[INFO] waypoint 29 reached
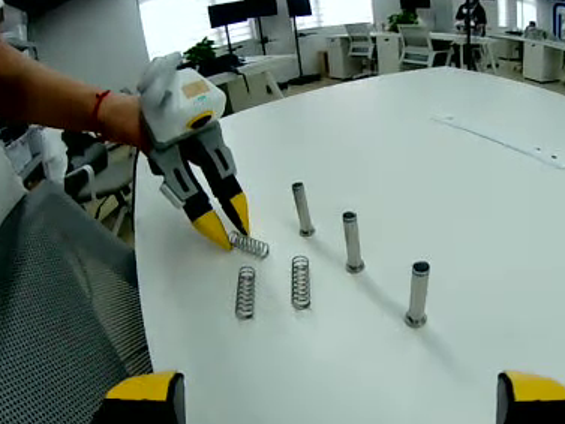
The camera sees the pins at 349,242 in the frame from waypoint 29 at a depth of 0.3 m.
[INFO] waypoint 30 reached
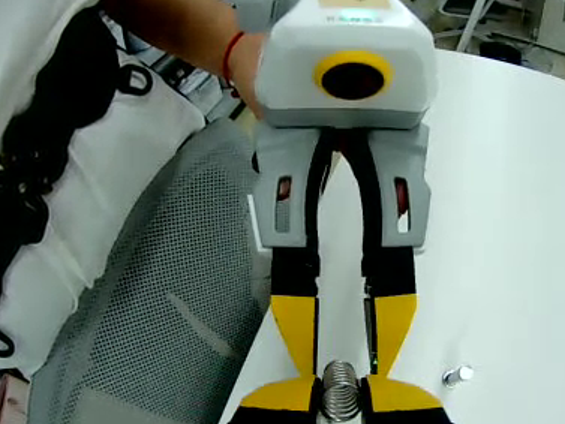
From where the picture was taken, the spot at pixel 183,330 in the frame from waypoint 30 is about 0.3 m away.
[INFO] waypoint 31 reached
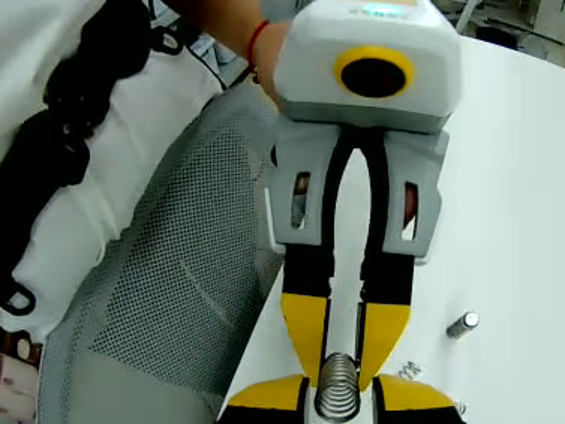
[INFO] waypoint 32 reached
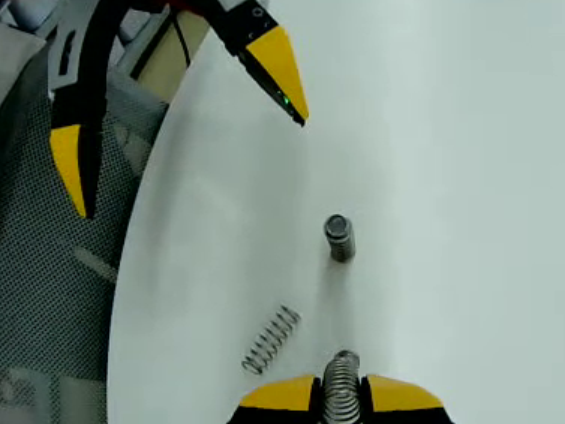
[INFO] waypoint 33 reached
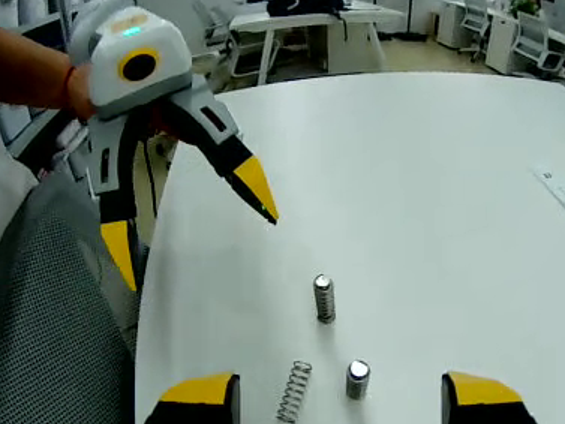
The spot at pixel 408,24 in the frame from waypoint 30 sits 0.1 m from the camera.
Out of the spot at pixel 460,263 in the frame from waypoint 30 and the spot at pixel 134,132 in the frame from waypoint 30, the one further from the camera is the spot at pixel 460,263 in the frame from waypoint 30.
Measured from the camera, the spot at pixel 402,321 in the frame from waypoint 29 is 0.2 m away.
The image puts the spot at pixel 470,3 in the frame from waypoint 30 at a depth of 1.5 m.
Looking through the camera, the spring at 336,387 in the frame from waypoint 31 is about 0.1 m away.
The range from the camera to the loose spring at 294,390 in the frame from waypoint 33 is 0.2 m.
